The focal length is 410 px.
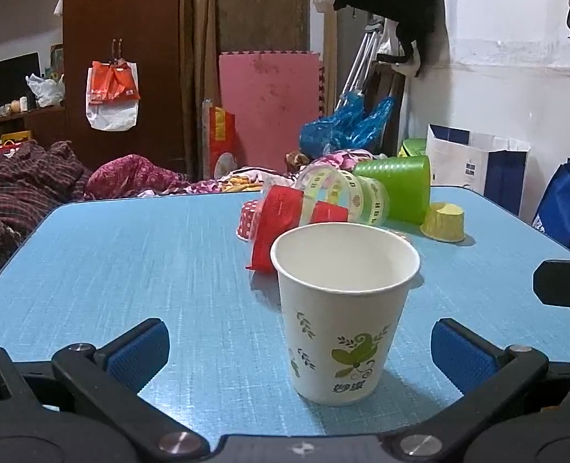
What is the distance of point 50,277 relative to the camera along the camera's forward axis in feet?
1.021

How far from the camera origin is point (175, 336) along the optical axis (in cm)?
25.1

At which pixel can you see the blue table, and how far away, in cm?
[124,256], 35.0 cm

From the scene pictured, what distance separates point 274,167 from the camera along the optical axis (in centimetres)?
297.5

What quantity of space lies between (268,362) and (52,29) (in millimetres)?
3223

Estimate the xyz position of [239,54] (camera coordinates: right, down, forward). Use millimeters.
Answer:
(-326, -1241, 2674)

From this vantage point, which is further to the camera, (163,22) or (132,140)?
(132,140)

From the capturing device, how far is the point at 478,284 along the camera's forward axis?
0.312 metres

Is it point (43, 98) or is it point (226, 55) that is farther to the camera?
point (226, 55)

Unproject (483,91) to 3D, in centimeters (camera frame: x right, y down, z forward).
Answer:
(59.7, -42.6, 108.0)

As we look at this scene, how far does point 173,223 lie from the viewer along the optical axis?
0.421 m

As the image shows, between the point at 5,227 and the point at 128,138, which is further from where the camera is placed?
the point at 128,138

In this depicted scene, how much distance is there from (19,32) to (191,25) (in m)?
1.441

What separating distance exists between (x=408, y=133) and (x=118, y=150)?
1.758 metres

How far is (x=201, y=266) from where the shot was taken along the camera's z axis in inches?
13.32

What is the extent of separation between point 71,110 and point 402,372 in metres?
2.644

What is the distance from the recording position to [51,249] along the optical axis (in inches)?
14.08

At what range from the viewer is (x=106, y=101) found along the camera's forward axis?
222.5 cm
